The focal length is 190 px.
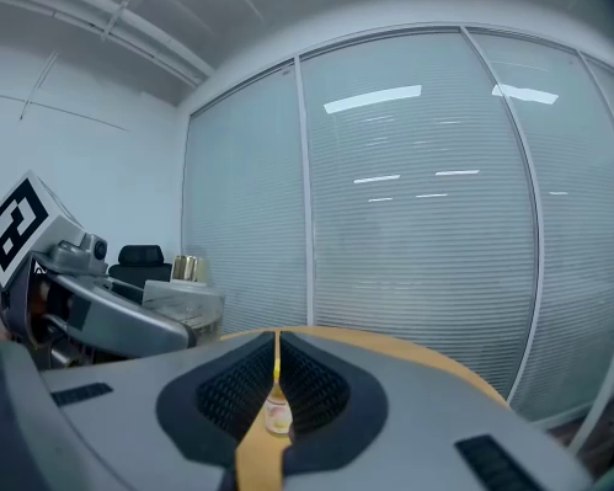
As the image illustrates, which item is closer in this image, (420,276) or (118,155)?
(420,276)

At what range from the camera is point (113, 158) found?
2.976ft

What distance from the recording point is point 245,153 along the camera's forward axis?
107.0 cm

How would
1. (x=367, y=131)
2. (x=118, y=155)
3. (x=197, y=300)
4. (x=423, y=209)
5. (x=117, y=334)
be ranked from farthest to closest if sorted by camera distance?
(x=118, y=155) > (x=367, y=131) > (x=423, y=209) > (x=197, y=300) > (x=117, y=334)

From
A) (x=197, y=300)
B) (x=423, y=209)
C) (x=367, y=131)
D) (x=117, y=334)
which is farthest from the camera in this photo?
(x=367, y=131)

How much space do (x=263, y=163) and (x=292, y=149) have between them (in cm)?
19.1

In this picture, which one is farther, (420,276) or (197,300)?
(420,276)

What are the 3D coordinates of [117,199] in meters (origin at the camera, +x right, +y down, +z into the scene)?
(-1.448, -0.351, 0.972)

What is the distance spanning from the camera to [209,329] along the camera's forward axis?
0.369 ft

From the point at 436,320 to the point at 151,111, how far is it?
2605 mm

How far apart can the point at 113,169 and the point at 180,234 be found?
2.591ft

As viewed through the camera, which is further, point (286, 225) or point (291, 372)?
point (286, 225)

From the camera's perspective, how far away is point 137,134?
1061 millimetres

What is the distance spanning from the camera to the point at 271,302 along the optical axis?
3.321 feet

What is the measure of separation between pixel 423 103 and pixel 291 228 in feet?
3.017

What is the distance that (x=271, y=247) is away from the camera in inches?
39.75

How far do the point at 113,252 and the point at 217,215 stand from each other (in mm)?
898

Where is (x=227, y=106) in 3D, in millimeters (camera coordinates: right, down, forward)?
(-583, -1084, 1140)

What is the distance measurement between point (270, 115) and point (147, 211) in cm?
126.2

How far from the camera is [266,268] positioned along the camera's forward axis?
1021 millimetres

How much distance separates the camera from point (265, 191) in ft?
3.351

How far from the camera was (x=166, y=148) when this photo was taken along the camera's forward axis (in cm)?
133.2

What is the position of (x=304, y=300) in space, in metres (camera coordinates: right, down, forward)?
(-0.009, 0.284, 0.942)
